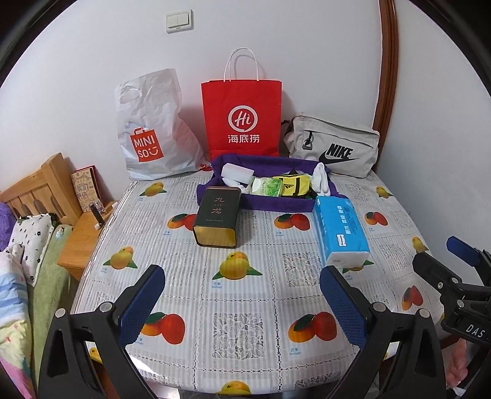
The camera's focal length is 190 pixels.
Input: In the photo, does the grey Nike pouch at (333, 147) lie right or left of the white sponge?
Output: Right.
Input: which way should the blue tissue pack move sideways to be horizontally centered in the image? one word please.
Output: Left.
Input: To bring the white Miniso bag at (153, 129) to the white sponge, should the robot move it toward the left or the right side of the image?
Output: Right.
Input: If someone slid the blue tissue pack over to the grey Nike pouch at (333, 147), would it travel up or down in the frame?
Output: Up.
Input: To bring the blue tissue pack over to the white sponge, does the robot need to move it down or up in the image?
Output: Up.
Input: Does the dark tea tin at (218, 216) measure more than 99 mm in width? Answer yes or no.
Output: No.
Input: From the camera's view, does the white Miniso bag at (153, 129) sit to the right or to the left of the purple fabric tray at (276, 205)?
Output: Left.
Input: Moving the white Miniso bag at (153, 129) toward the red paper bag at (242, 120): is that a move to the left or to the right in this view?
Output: Right.
